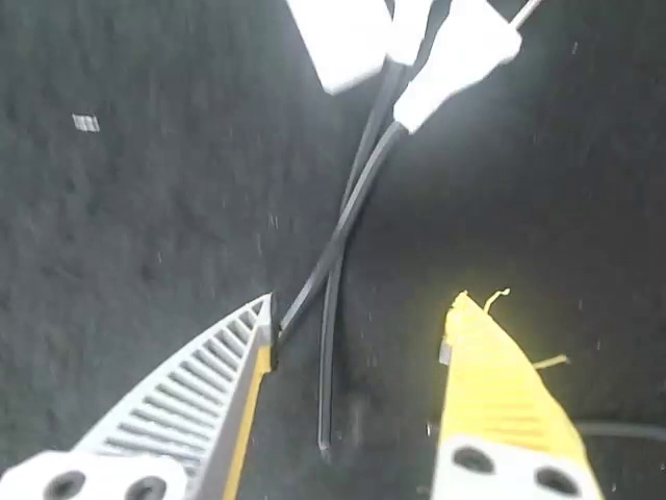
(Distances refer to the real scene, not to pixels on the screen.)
How much distance lies between pixel (349, 406) and pixel (381, 224), point to point? Tell me briefly. Answer: approx 6.5 cm
How far away does pixel (649, 217) sit from the point where this was shot? Tell me briefly. Answer: It's about 15.3 cm away.
Pixel (563, 306) is how far from the camera? Tell me briefly. Answer: About 15.9 cm.
Report the depth value at pixel (349, 406). Tell me briefly. Answer: About 16.6 cm from the camera.
Tell me how far it is between pixel (48, 155) and pixel (328, 408). Tell me briefly. Answer: I'd say 12.5 cm.
Could you estimate how far pixel (155, 59) is from the camera? Tell me briefly. Answer: About 14.6 cm.
